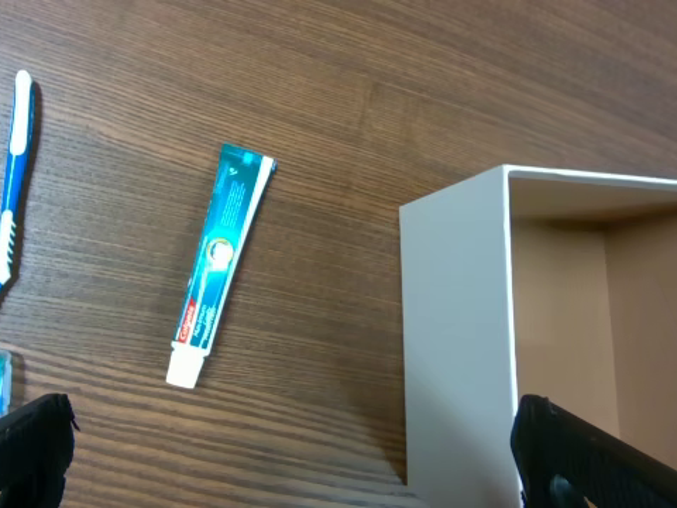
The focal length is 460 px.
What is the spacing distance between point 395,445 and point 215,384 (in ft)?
0.404

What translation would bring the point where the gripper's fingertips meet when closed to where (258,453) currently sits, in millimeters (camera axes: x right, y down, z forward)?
(-37, 83, 171)

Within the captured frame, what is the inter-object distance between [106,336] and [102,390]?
0.095 ft

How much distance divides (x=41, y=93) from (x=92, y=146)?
0.040 m

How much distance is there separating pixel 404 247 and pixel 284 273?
0.080 meters

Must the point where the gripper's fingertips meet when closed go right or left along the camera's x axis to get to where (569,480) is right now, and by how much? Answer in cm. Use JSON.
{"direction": "right", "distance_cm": 4.9}

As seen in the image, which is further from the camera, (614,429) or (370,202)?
(614,429)

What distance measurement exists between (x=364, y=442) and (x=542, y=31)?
34.7cm

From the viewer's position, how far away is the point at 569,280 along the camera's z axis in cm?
36.1

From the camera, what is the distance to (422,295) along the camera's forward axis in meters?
0.281

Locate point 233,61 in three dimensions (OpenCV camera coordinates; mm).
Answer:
(-67, -123, 287)

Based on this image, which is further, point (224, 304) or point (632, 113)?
point (632, 113)

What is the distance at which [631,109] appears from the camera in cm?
41.2

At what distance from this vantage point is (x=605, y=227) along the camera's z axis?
0.376 meters

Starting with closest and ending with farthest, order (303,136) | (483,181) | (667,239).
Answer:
(483,181) < (303,136) < (667,239)

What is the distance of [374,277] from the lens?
30.5 cm

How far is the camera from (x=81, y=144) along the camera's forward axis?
0.247 m

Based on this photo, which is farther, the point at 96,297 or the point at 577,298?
the point at 577,298

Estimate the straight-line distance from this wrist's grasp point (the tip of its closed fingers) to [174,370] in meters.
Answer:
0.165

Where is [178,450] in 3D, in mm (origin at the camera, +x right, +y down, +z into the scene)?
(-90, 111, 249)

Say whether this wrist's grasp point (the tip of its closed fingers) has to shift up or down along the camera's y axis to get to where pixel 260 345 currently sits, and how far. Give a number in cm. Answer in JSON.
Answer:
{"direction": "down", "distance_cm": 2.1}

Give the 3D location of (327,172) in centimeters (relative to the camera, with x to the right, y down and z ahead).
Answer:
(-0.8, -5.3, 30.2)

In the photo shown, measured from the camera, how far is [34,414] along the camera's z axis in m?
0.077

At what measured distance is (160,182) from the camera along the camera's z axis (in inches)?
10.29

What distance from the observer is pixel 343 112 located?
311 mm

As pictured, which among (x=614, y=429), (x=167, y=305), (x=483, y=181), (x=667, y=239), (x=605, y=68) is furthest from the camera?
(x=605, y=68)

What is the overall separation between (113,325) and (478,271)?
19.6 cm
